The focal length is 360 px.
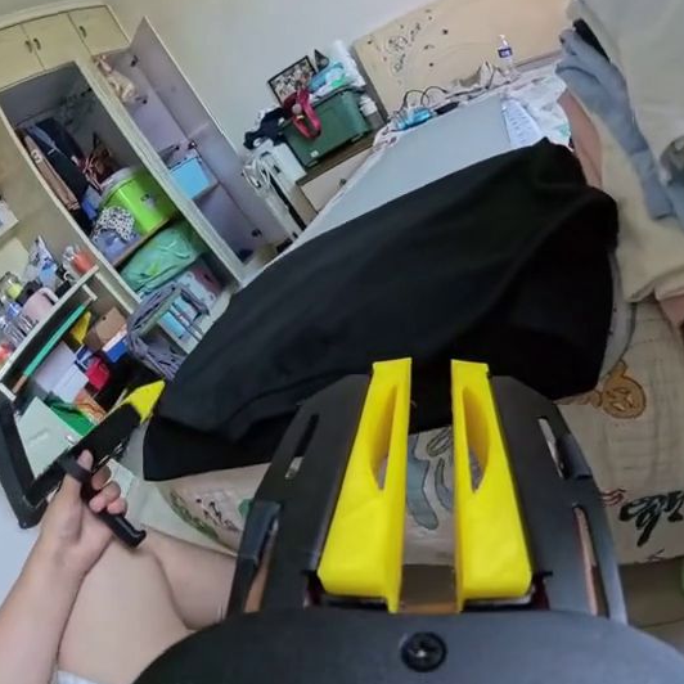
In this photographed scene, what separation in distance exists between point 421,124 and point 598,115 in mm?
1938

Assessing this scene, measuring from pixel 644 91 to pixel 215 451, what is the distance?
547 mm

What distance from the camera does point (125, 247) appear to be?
2573 mm

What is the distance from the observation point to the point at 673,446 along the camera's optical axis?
0.21 meters

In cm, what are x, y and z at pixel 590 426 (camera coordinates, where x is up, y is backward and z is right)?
(-6.5, -23.8, 19.6)

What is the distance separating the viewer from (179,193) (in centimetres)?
282.0

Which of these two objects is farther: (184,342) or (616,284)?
(184,342)

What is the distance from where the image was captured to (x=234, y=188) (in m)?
3.37

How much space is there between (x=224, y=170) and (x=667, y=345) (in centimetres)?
373.1

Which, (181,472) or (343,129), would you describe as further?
(343,129)

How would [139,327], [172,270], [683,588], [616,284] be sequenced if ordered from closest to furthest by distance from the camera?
[616,284]
[683,588]
[139,327]
[172,270]

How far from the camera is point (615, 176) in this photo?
0.797ft

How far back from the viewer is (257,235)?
145.43 inches

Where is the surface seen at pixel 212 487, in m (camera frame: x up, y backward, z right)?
(-0.199, -0.488, -0.192)

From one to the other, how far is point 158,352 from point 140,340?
20.0cm

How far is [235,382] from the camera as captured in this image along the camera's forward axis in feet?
1.37

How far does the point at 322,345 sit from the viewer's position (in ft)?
1.16

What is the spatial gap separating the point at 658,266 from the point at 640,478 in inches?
7.76

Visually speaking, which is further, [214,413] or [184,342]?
[184,342]

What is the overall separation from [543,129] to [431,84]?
2173mm

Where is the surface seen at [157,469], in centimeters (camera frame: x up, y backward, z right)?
(-17.5, -48.9, -27.7)

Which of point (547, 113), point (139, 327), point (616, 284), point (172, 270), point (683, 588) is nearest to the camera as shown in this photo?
point (616, 284)

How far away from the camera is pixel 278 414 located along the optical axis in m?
0.35
